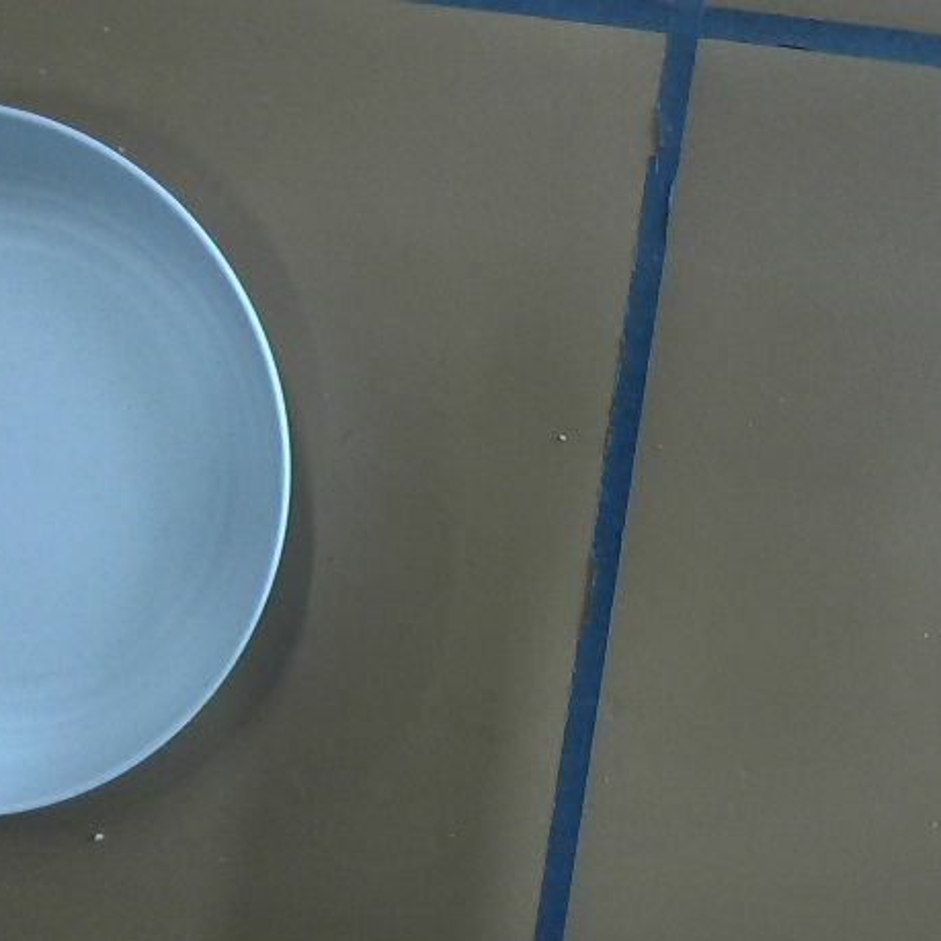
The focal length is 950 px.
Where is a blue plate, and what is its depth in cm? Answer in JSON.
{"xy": [115, 466], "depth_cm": 31.9}
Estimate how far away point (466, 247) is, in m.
0.315
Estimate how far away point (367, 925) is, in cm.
32.8
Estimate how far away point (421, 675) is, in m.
0.324
